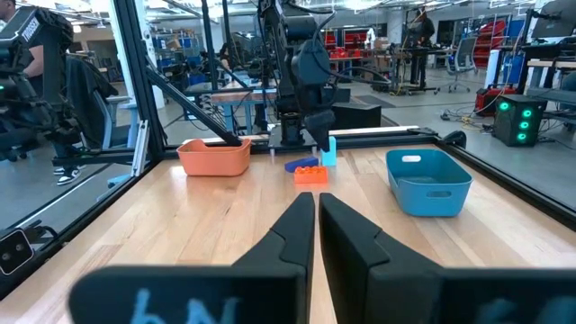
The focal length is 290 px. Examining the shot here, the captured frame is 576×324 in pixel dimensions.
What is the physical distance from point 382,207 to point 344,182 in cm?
11.0

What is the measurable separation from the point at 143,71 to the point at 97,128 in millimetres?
1519

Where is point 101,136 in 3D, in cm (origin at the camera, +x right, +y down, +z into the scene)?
(-124.3, -15.3, 191.8)

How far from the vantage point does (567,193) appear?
2107 mm

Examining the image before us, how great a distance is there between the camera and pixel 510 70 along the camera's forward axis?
395.1cm

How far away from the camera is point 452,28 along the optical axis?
4866mm

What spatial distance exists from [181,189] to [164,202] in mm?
55

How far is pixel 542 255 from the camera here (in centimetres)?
34.3

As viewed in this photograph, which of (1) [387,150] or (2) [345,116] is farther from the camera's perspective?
(2) [345,116]

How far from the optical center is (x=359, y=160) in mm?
670

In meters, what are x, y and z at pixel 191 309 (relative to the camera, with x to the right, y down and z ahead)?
(-0.011, 0.017, 0.033)

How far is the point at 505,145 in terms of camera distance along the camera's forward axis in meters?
3.165

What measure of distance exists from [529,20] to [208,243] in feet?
15.890

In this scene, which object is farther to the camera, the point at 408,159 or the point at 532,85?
the point at 532,85

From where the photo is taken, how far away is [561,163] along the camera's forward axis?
8.609 feet

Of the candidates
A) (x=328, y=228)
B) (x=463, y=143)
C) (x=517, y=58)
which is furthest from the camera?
(x=517, y=58)

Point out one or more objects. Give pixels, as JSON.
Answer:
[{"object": "blue tray", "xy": [429, 181]}]

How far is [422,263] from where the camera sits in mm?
60
